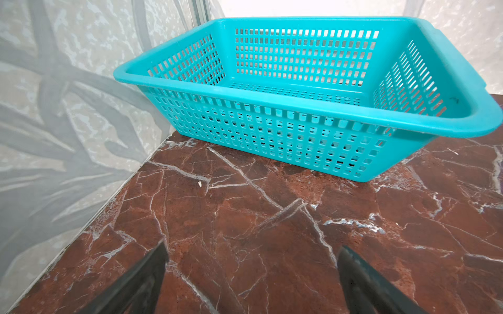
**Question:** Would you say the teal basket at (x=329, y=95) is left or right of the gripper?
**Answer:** My answer: right.

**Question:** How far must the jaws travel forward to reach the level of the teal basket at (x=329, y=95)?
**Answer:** 28 centimeters along the approach axis.

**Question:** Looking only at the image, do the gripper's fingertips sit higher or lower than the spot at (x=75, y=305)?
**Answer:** In the image, the gripper's fingertips appear higher than the spot at (x=75, y=305).

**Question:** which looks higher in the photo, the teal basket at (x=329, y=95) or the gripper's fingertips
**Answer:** In the photo, the teal basket at (x=329, y=95) appears higher than the gripper's fingertips.

